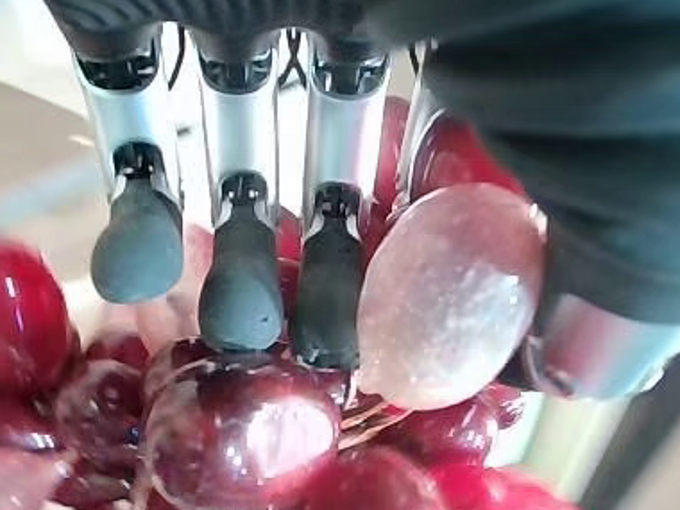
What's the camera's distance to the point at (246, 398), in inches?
3.2 in
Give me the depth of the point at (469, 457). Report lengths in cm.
10.3 cm
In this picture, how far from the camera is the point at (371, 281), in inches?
3.5 in
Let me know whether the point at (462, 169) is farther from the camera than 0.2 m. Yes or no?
no
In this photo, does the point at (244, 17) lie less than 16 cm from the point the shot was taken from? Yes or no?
yes
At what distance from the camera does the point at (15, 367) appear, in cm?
10.1 cm
